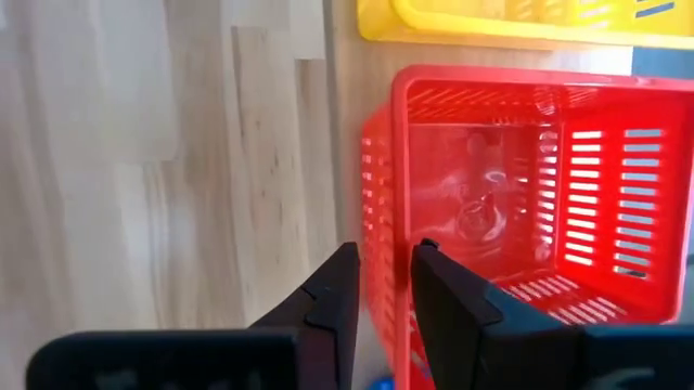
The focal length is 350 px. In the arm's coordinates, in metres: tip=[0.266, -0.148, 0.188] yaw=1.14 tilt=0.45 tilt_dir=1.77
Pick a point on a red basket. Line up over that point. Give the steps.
Red basket: pixel (526, 163)
Spot straight below the gripper: (277, 196)
Offset right in the image: about 0.123 m
Offset up in the image: about 0.029 m
Image right, in the arm's axes = (cos(yaw), sin(yaw)) = (cos(1.14), sin(1.14)) = (0.418, 0.909)
Image up, in the arm's axes = (-sin(yaw), cos(yaw)) = (-0.909, 0.418)
Move = offset right * image right + offset up * image up = 0.123 * (0.418, 0.909) + 0.029 * (-0.909, 0.418) = (0.025, 0.124) m
Goal = tip + move = (0.266, -0.148) + (0.025, 0.124) = (0.291, -0.024) m
Distance to move = sqrt(0.025^2 + 0.124^2) = 0.126 m
Already lined up (within 0.02 m)? 0.126 >= 0.02, so no
